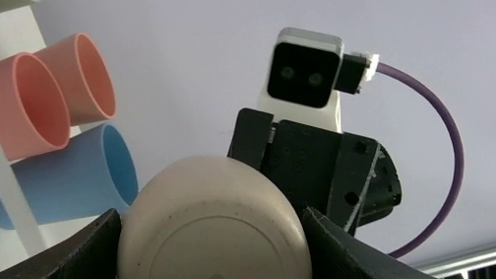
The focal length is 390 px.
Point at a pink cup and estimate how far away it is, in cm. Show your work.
Position in the image: (74, 60)
Endpoints: (61, 40), (101, 119)
Span in pixels = sqrt((101 - 61)**2 + (119 - 40)**2) = 89 px
True span ~ 7.9 cm
Depth = focal length * true span / span in pixels = 390 * 7.9 / 89 = 34.6 cm
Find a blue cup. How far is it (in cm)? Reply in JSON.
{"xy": [81, 180], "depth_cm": 33.6}
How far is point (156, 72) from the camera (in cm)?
69.0
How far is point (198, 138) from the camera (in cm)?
72.7
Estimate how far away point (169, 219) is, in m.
0.101
